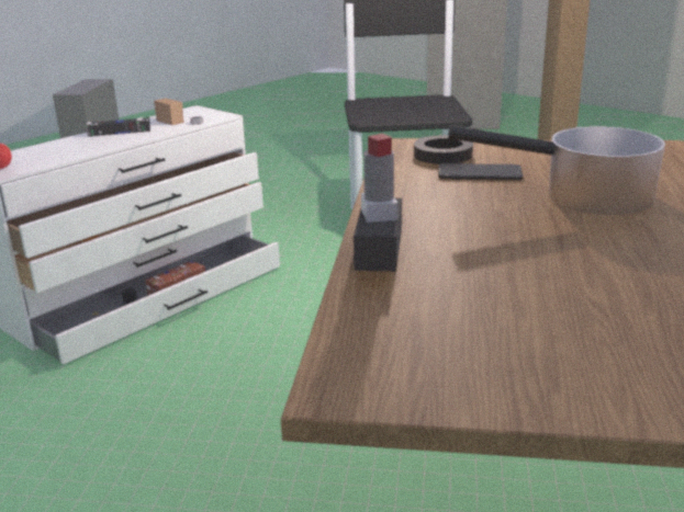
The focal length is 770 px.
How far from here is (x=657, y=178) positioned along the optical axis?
1.213 m

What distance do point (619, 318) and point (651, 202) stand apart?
389mm

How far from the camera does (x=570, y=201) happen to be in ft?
4.021

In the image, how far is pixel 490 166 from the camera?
1417mm

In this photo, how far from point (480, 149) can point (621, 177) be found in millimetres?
405

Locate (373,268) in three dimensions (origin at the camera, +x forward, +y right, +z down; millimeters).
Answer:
(1041, 43, 16)

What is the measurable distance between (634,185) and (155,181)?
181.8 centimetres

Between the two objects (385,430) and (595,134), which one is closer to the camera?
(385,430)

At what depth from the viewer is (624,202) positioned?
119.4 centimetres

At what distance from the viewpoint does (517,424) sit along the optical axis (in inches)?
28.64

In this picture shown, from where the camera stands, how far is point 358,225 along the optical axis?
1.059 m

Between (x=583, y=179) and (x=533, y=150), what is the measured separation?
9.4 cm

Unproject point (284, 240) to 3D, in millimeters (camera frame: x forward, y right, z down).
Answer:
(2959, -219, -59)

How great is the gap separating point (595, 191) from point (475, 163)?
286 mm

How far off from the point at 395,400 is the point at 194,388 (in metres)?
1.377

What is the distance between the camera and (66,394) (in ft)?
6.709

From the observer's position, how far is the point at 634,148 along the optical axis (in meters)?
1.297

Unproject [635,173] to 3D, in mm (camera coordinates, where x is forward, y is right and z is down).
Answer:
(1176, 443, -124)

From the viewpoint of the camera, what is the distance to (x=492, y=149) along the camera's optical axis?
60.59 inches
